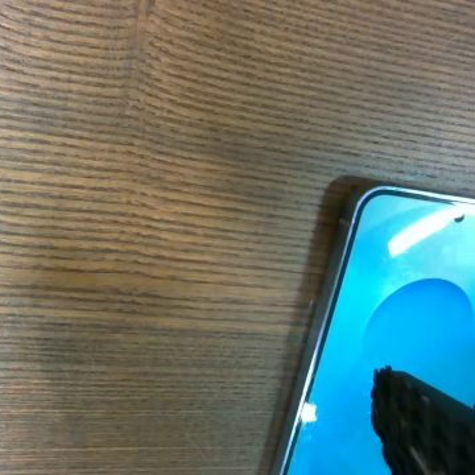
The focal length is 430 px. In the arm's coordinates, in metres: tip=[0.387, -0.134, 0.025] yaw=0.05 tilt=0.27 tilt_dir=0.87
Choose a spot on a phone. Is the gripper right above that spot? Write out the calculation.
Phone: pixel (437, 252)
Where the gripper would land: (157, 319)
Gap right in the image ≈ 0.087 m
Gap up in the image ≈ 0.019 m
Image right, in the arm's axes = (cos(yaw), sin(yaw)) = (cos(0.05), sin(0.05)) = (0.999, 0.050)
Image up, in the arm's axes = (-sin(yaw), cos(yaw)) = (-0.050, 0.999)
Move = gap right × image right + gap up × image up = 0.087 × (0.999, 0.050) + 0.019 × (-0.050, 0.999) = (0.086, 0.023) m
Goal = tip + move = (0.387, -0.134) + (0.086, 0.023) = (0.473, -0.111) m
Length of the move = √(0.086² + 0.023²) = 0.089 m
Lined up (within 0.02 m)? 0.089 ≥ 0.02, so no
